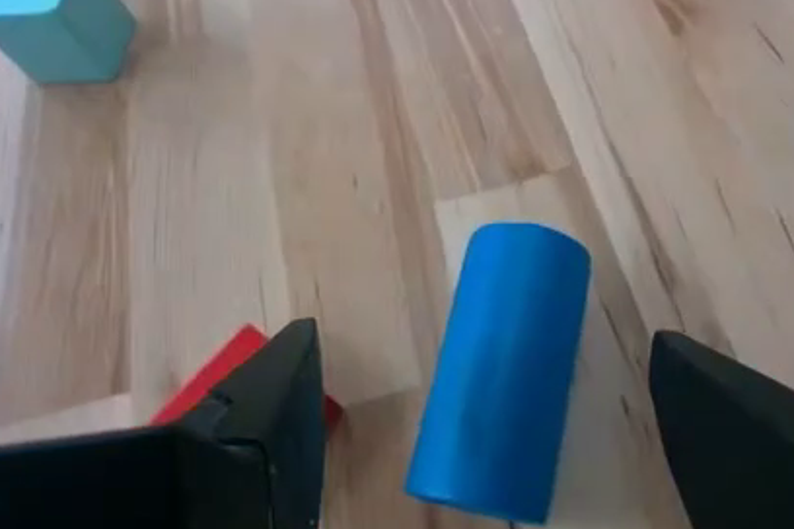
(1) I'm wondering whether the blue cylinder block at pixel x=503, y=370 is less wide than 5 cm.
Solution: yes
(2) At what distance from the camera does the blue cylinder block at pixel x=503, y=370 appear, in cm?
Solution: The distance between the lens and the blue cylinder block at pixel x=503, y=370 is 13.1 cm.
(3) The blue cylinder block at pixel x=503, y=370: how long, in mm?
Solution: The true length of the blue cylinder block at pixel x=503, y=370, not its pixel size, is 62 mm.
